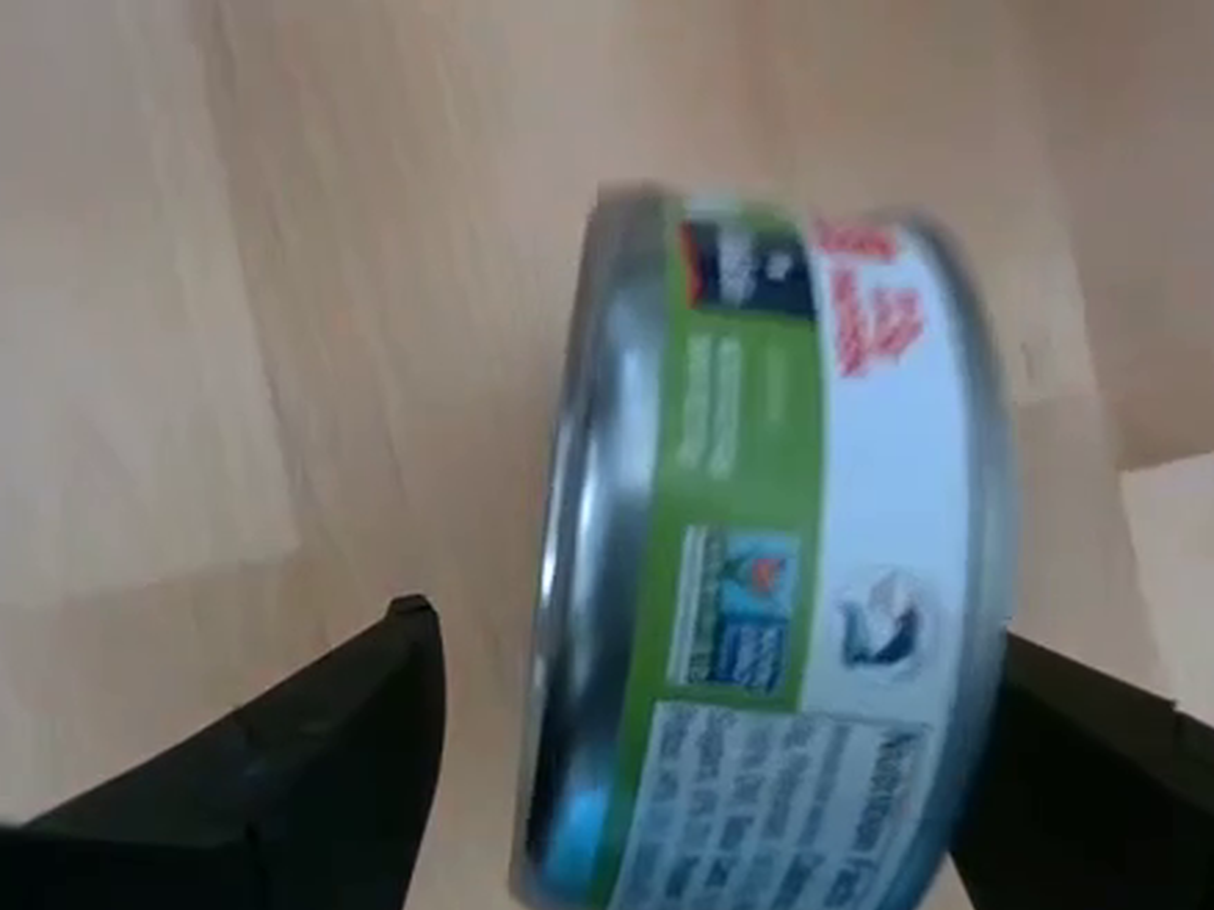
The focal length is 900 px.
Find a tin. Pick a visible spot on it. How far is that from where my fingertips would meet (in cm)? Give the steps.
Where the fingertips would meet: at (678, 653), depth ≈ 10.9 cm
Tin: at (778, 593), depth ≈ 6.9 cm
Forward = object depth − fingertip depth = 6.9 − 10.9 = -4.0 cm
Right of the fingertips ≈ 0.4 cm
Down from the fingertips ≈ -1.1 cm
Total distance = √(forward² + right² + down²) = √((-4.0)² + 0.4² + (-1.1)²) = 4.2 cm
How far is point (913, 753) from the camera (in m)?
0.072
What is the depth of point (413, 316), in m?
0.148
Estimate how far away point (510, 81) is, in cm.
15.1
